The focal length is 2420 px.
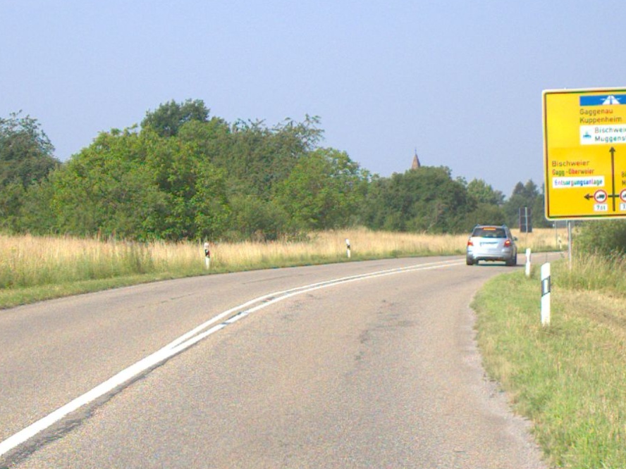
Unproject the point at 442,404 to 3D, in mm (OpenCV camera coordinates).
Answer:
(1180, 1547, 22088)

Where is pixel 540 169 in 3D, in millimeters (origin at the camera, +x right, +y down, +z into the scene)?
(6010, -1708, 64176)

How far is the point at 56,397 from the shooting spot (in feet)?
71.3

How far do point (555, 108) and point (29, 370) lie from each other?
3996 centimetres

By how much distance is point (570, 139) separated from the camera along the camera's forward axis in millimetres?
64129

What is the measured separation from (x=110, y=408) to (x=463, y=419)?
307cm

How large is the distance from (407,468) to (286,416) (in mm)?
3798

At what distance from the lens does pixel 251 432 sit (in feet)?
61.4

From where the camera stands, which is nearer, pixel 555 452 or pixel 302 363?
pixel 555 452

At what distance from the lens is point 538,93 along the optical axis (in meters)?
64.2

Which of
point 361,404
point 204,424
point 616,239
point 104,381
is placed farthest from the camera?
point 616,239

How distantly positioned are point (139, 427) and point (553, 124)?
151ft

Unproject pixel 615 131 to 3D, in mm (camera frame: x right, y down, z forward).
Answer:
(7959, -2697, 63947)

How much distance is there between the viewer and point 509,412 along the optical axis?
21.2 metres

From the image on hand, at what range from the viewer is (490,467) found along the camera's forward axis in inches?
653

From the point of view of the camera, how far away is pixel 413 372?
2706 cm

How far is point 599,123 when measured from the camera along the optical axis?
64.0 metres

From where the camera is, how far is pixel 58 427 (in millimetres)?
18518

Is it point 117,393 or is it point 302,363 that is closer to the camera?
point 117,393

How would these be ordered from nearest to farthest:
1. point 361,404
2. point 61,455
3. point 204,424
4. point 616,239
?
1. point 61,455
2. point 204,424
3. point 361,404
4. point 616,239

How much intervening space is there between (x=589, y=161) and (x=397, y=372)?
37858 millimetres

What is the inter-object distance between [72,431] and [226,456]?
2.05 metres
